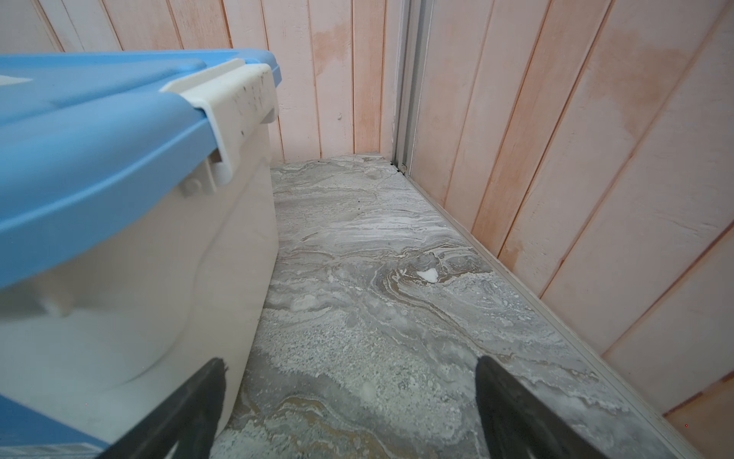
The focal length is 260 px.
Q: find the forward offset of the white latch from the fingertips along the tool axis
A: ~2.5 in
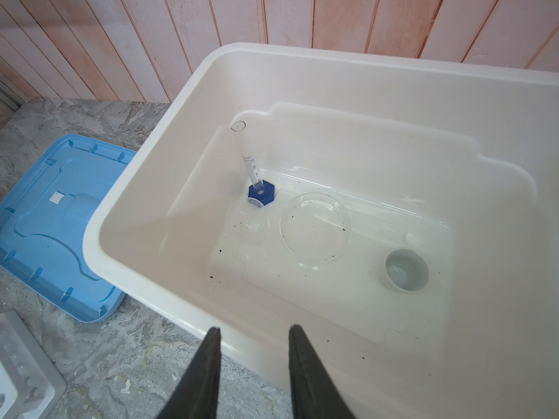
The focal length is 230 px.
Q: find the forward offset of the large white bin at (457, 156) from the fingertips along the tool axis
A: ~6.1 in
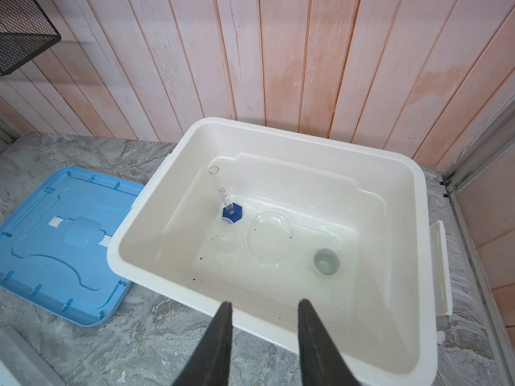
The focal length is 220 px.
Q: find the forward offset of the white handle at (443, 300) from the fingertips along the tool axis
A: ~2.9 in
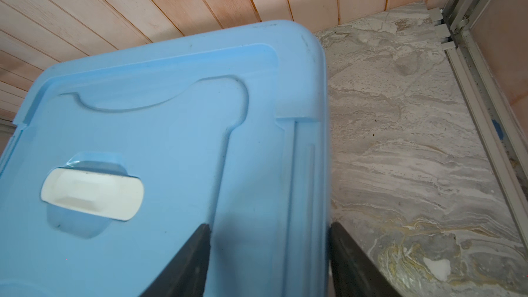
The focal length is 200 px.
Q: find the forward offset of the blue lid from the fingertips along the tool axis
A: ~2.4 in
